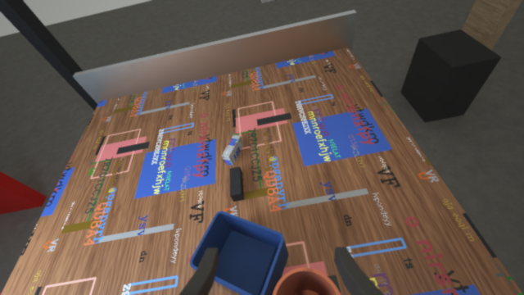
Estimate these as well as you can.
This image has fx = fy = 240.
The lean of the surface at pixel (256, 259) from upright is 90°.
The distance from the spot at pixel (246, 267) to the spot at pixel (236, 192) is 131 millimetres.
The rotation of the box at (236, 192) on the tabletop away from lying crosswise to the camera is 84°.
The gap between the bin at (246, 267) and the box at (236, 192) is 56 millimetres.
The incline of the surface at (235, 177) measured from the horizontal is 1°.
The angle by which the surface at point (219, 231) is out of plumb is 0°.
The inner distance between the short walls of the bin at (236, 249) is 108 millimetres.
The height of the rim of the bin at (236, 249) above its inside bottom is 78 millimetres.
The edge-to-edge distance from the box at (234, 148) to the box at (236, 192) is 25 millimetres.
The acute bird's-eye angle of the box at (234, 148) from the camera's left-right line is 69°.
